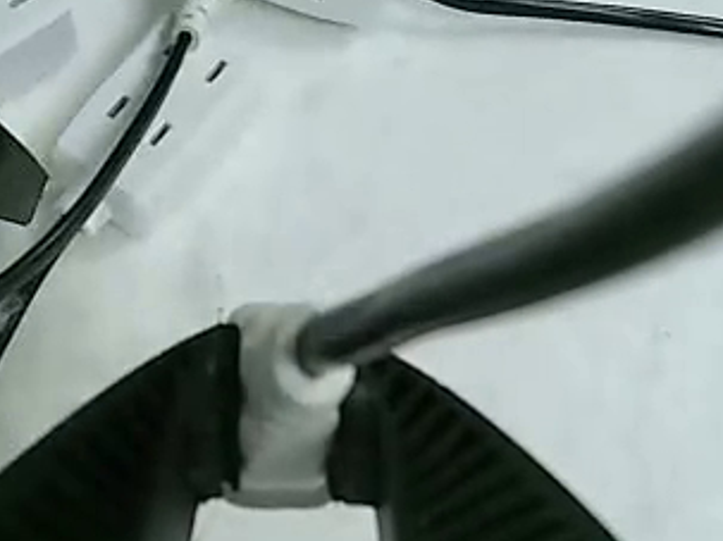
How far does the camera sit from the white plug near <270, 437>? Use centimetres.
~12 centimetres
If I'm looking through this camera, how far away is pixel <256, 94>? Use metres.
~0.27 metres
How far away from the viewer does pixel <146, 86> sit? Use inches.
~10 inches
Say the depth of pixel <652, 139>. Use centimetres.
~29 centimetres
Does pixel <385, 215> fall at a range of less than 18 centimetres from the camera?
No
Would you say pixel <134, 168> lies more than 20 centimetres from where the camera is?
Yes
